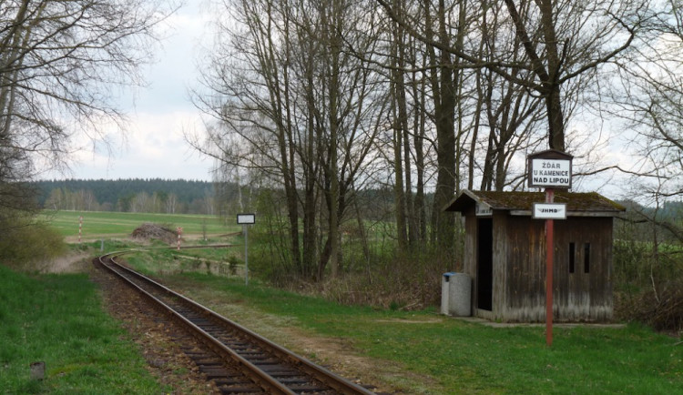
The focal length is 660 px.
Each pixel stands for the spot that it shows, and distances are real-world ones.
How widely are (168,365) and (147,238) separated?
62.2 m

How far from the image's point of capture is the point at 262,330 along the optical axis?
13.3 meters

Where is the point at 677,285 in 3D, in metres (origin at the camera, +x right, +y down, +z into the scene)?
(7.00, 1.83, 13.76)

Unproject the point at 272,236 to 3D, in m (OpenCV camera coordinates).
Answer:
(-3.10, 1.74, 29.72)

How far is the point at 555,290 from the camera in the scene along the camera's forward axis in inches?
578

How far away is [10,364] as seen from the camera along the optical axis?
366 inches

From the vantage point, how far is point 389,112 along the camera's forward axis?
25.0 metres

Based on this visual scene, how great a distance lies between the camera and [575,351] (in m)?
11.0

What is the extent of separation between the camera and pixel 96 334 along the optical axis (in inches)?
472

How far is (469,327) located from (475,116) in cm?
1112

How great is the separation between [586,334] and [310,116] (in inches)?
592

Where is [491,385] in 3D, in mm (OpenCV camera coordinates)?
(1930, 2423, 8500)

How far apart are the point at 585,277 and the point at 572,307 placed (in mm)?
741

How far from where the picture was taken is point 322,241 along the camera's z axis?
31391 mm

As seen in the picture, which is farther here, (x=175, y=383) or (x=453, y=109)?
(x=453, y=109)

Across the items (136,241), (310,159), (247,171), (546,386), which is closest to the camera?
(546,386)

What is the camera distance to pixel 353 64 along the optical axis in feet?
76.8

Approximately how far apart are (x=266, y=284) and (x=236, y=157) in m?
6.22

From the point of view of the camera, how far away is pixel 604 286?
587 inches

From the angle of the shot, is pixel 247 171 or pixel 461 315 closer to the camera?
pixel 461 315

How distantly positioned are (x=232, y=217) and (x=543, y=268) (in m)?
35.2

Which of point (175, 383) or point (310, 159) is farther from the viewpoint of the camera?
point (310, 159)

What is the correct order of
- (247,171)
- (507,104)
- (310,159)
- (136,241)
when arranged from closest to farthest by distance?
(507,104) < (310,159) < (247,171) < (136,241)
